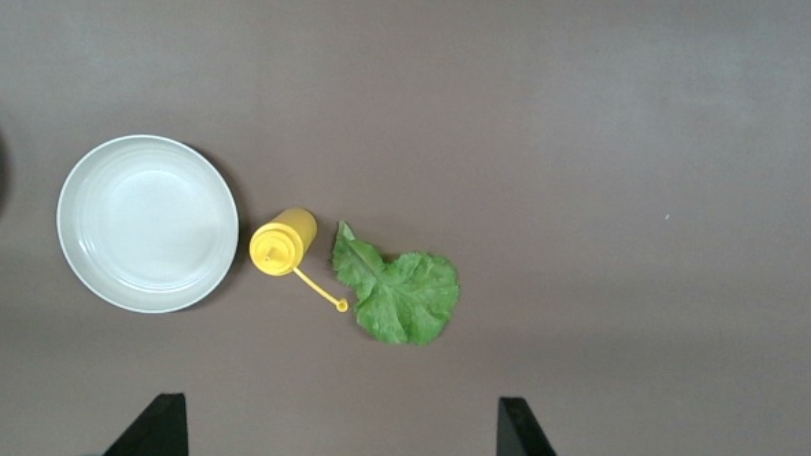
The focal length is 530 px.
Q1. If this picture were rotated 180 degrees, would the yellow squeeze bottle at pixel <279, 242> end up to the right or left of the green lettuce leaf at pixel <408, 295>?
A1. Right.

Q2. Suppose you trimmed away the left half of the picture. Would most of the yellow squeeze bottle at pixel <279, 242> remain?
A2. No.

